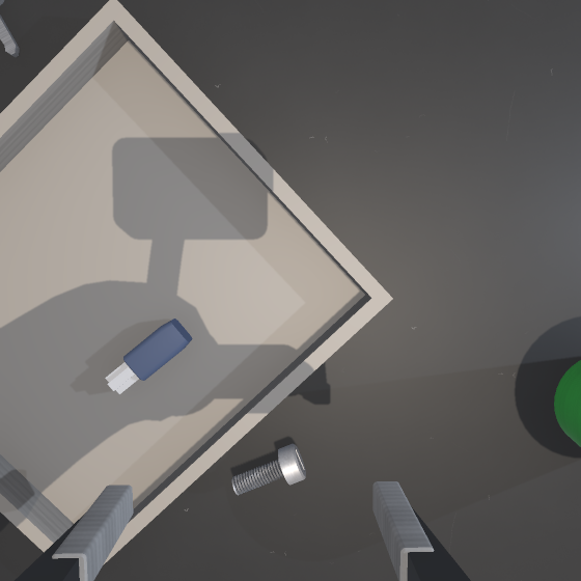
Find the distance between the bolt at pixel <273, 471> and the camera. Give it in centimetres. Round it. 21
depth of the plug at pixel <149, 355>
Give it in centimetres. Round it. 20
distance camera the tray at pixel <137, 259>
Give it in centimetres. Round it. 21
